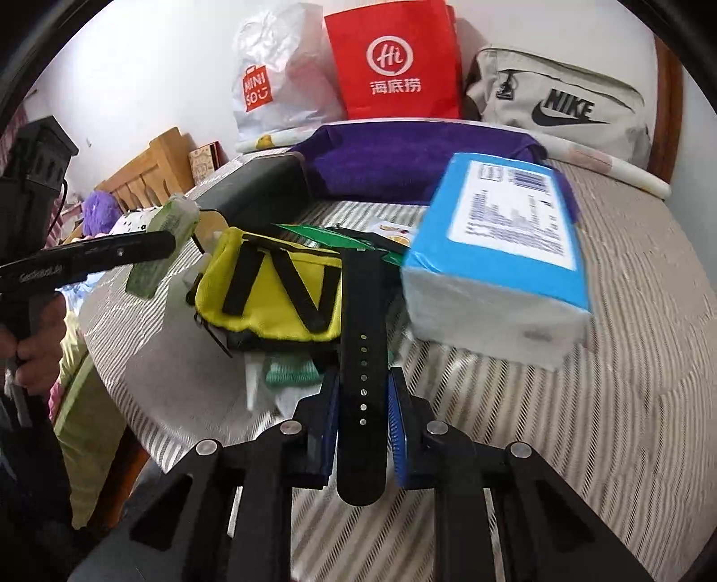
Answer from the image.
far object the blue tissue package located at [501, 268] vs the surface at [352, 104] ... The surface at [352, 104]
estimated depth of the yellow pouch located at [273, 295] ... 0.142 m
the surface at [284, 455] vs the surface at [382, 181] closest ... The surface at [284, 455]
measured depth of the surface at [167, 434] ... 0.138 m
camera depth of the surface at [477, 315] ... 0.120 m
